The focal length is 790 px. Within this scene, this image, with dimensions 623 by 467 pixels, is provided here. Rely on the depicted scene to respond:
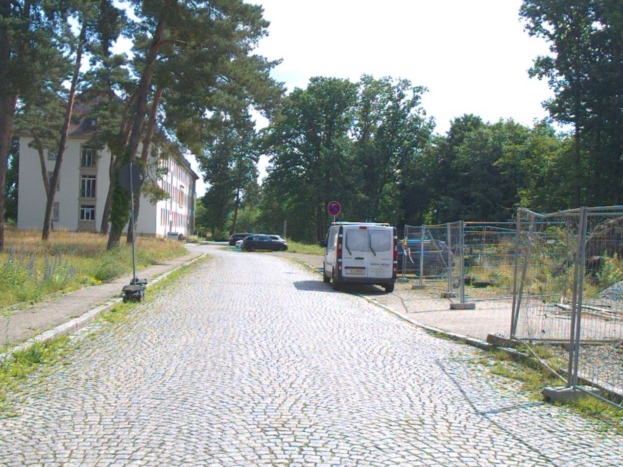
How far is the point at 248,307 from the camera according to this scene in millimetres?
16259

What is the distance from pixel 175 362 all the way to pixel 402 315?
8.42 meters

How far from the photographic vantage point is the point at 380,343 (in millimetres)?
11949

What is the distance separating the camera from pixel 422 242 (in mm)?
25834

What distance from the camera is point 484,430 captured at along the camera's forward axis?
6649 mm

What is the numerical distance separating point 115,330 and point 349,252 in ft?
39.5

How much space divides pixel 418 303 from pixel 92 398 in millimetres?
13334

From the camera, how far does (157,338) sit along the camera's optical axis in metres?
11.4

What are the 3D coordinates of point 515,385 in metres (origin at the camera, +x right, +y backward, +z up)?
(2.31, -9.08, -1.65)

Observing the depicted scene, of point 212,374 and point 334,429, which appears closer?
point 334,429

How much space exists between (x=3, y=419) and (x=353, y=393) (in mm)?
3278

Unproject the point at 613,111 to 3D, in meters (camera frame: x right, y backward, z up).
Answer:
(27.25, -73.14, 10.49)

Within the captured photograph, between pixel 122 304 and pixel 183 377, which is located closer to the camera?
pixel 183 377

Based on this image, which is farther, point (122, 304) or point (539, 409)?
point (122, 304)

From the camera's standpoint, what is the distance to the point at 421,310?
17864 mm

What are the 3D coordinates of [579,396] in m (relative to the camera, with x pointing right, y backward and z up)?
(2.80, -8.42, -1.63)

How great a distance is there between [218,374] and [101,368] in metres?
1.38

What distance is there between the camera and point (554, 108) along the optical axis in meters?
79.6

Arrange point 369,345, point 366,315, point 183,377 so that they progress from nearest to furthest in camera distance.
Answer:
point 183,377 < point 369,345 < point 366,315

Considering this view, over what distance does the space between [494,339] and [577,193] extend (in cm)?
7234

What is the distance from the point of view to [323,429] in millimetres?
6310

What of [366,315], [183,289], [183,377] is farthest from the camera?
[183,289]

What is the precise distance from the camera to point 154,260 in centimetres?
3522
